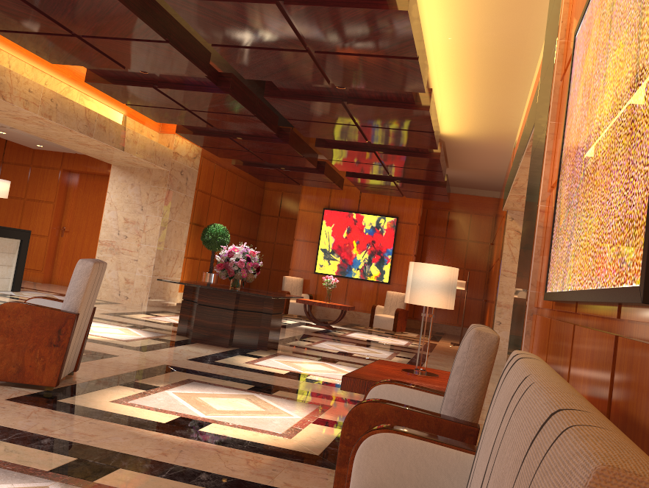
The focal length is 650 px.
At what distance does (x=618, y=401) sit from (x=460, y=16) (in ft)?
20.3

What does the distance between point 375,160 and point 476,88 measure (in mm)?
2551

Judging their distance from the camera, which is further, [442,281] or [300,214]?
[300,214]

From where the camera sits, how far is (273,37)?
20.4 ft

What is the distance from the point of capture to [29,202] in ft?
50.1

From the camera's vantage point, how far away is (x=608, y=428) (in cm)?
90

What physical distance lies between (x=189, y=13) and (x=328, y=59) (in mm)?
1480

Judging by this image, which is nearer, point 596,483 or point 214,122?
point 596,483

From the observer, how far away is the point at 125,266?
13.1 metres

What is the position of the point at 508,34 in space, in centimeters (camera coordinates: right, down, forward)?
(216, -244, 751)

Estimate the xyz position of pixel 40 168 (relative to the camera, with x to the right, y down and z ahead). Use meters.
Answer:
(-6.65, -1.78, 15.27)

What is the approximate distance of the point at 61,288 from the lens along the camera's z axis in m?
14.3

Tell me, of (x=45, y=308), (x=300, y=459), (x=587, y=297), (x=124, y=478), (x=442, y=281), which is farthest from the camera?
(x=45, y=308)

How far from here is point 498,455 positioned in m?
1.38

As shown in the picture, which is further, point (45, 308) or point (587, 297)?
point (45, 308)

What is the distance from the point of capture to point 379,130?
369 inches

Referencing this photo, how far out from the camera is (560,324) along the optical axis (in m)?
3.11

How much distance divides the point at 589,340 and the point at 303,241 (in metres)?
15.0

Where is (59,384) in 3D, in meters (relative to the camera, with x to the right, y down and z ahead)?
(-1.99, 1.06, 4.97)

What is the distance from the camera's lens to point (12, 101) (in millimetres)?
8591

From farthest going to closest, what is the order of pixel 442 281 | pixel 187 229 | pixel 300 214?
pixel 300 214 → pixel 187 229 → pixel 442 281

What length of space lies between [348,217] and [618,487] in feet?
53.6

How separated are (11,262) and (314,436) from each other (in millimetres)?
9306
